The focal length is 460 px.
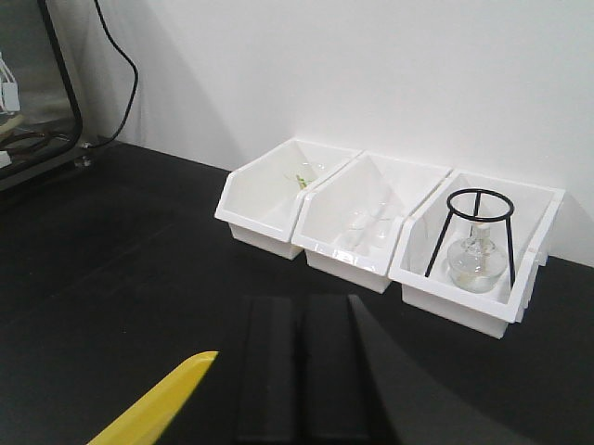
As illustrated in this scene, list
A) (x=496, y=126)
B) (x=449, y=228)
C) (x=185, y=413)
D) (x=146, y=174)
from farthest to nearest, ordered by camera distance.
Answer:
(x=146, y=174)
(x=496, y=126)
(x=449, y=228)
(x=185, y=413)

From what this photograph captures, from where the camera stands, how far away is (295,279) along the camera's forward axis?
0.706 meters

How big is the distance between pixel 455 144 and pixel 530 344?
0.312 meters

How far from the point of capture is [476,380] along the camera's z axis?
1.730 feet

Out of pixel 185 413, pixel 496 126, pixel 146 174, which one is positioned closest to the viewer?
pixel 185 413

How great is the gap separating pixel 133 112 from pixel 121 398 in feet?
2.715

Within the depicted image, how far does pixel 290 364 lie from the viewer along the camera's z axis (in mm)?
85

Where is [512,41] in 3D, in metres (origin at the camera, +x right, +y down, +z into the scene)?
(0.286, -0.222, 0.612)

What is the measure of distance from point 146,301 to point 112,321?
0.174ft

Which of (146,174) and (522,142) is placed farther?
(146,174)

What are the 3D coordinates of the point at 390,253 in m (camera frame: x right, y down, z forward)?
(0.125, 0.061, 0.613)

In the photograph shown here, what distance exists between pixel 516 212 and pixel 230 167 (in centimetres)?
62.0

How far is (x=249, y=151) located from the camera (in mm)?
1003

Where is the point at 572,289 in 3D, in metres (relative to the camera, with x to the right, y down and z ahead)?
(0.383, 0.114, 0.644)

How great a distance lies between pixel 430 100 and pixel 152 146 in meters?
0.766

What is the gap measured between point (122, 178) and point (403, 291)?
73.6 cm

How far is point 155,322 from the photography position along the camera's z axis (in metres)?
0.649

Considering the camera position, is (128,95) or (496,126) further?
(128,95)

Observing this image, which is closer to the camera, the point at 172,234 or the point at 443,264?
the point at 443,264

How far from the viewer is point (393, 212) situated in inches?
32.14

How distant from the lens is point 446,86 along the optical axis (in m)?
0.689

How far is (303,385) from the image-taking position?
0.082 meters

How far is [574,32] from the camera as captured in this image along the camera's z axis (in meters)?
0.568
